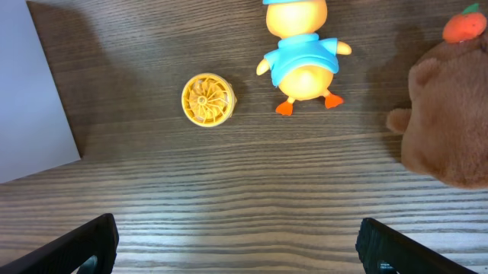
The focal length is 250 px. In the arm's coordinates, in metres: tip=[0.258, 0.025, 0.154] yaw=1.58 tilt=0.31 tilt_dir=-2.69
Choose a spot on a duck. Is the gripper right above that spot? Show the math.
Duck: pixel (302, 64)
Where the gripper would land: (264, 146)
Offset right in the image ≈ 0.032 m
Offset up in the image ≈ 0.076 m
Image right, in the arm's axes = (cos(yaw), sin(yaw)) = (cos(1.58), sin(1.58)) = (-0.009, 1.000)
Image up, in the arm's axes = (-sin(yaw), cos(yaw)) = (-1.000, -0.009)
Move = offset right × image right + offset up × image up = 0.032 × (-0.009, 1.000) + 0.076 × (-1.000, -0.009) = (-0.076, 0.031) m
Target = tip + move = (0.258, 0.025) + (-0.076, 0.031) = (0.182, 0.056) m
Length of the move = √((-0.076)² + 0.031²) = 0.082 m
Lined up (within 0.02 m)? 0.082 ≥ 0.02, so no
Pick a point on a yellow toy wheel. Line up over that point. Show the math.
Yellow toy wheel: pixel (209, 100)
Where the gripper would land: (264, 146)
Offset right in the image ≈ -0.052 m
Offset up in the image ≈ 0.047 m
Image right, in the arm's axes = (cos(yaw), sin(yaw)) = (cos(1.58), sin(1.58)) = (-0.009, 1.000)
Image up, in the arm's axes = (-sin(yaw), cos(yaw)) = (-1.000, -0.009)
Move = offset right × image right + offset up × image up = -0.052 × (-0.009, 1.000) + 0.047 × (-1.000, -0.009) = (-0.047, -0.052) m
Target = tip + move = (0.258, 0.025) + (-0.047, -0.052) = (0.211, -0.027) m
Length of the move = √((-0.047)² + (-0.052)²) = 0.070 m
Lined up before the move (within 0.02 m)? 0.070 ≥ 0.02, so no
